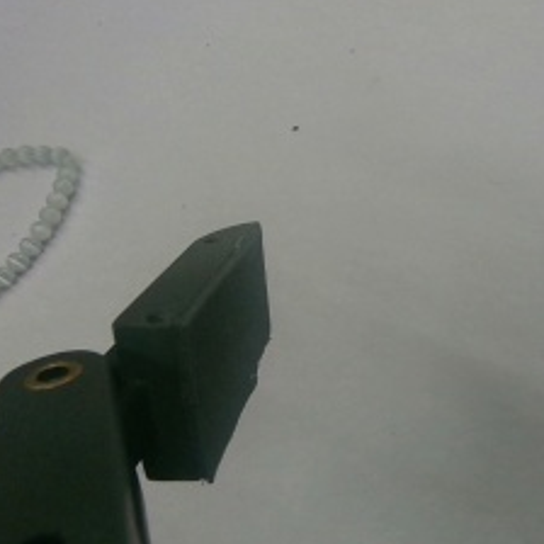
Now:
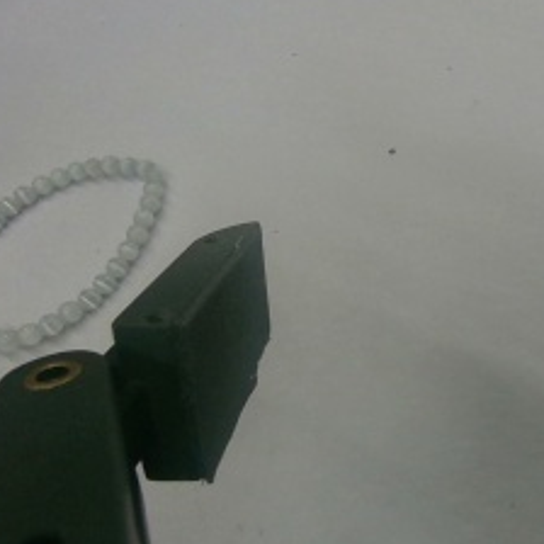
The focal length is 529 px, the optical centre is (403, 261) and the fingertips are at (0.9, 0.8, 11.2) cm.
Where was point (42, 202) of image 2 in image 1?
out of view
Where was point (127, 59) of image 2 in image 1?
[45, 57]
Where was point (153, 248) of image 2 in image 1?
[67, 228]
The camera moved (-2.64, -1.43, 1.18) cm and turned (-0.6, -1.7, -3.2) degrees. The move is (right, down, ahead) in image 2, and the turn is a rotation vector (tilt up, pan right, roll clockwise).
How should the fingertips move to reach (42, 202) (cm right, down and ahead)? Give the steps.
Same point in image 1: out of view, so can't triangulate
Depth ≈ 16.8 cm
Right of the camera = (x - centre x) · depth / focal length = (42 - 403) · 16.8 / 529 = -11.5 cm
Down from the camera = (y - centre y) · depth / focal length = (202 - 261) · 16.8 / 529 = -1.9 cm
From the fingertips = (right, down, depth) - fingertips = (-11.5, -1.9, 16.8) - (0.9, 0.8, 11.2) = (-12.4, -2.7, 5.6) cm
Would closing now pinch that exact spot? no
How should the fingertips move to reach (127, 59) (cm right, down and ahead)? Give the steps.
Same point in image 1: (45, 57)
Lens distortion: small
Corrected for the turn = (45, 57) rotated by (0.6, 1.7, 3.2) degrees = (78, 36)
Shift in x = 78 - 127 = -49 px
Pixels from centre = 78 - 403 = -325 px
Depth = (focal length · move right - pixels from centre · move ahead) / shift = (529 · (-2.64) - (-325) · 1.18) / (-49) = (-1396.56 - (-383.5)) / (-49) = -1013.06 / (-49) = 20.7 cm
Right of the camera ≈ -10.9 cm
Down from the camera ≈ -8.0 cm
From the fingertips = (right, down, depth) - fingertips = (-10.9, -8.0, 20.7) - (0.9, 0.8, 11.2) = (-11.8, -8.8, 9.5) cm
Would closing now pinch that exact spot? no
